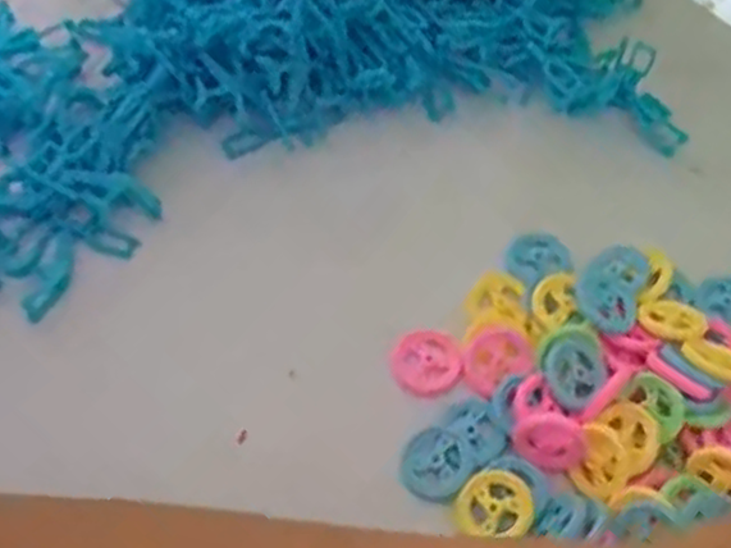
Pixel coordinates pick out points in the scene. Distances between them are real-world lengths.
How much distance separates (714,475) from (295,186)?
0.24m

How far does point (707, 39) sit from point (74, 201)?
1.119 ft

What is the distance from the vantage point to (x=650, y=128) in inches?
17.03

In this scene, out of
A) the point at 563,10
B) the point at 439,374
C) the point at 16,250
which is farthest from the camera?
the point at 563,10

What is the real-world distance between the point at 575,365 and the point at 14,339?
9.93 inches

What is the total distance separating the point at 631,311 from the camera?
1.209 feet

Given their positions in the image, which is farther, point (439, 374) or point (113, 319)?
point (113, 319)

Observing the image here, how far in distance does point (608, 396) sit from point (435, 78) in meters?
0.19

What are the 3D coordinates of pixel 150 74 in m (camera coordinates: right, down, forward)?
(-0.100, -0.094, 0.426)

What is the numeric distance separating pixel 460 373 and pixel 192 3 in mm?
224

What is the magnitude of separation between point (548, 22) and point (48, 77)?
0.26 meters

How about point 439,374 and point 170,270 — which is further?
point 170,270

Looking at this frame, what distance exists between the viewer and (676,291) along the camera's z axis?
1.265ft

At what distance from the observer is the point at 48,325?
1.370 ft

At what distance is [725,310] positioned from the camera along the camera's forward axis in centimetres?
38.0

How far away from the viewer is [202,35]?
1.384 ft

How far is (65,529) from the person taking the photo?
0.895 feet

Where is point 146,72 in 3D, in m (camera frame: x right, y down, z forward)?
(-0.102, -0.095, 0.426)

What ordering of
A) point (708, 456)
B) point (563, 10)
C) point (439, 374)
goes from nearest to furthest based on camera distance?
point (708, 456) < point (439, 374) < point (563, 10)

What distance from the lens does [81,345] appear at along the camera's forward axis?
42.7 cm

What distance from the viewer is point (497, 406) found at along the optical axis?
0.36 meters

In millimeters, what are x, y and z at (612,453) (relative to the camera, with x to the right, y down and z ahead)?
(96, 70, 329)

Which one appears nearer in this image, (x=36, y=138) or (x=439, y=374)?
(x=439, y=374)
